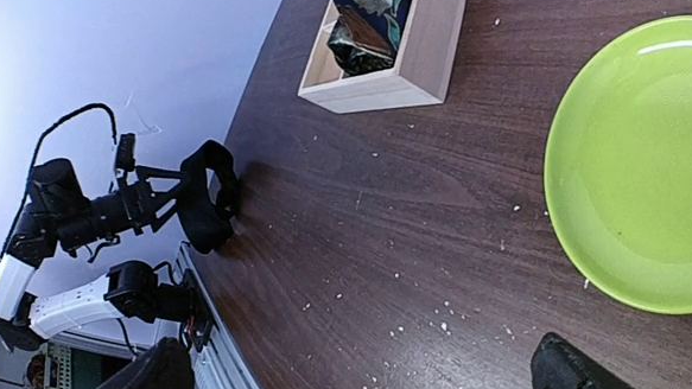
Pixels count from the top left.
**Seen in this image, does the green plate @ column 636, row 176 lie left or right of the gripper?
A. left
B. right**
B.

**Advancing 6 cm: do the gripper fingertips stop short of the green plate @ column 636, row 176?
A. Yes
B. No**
A.

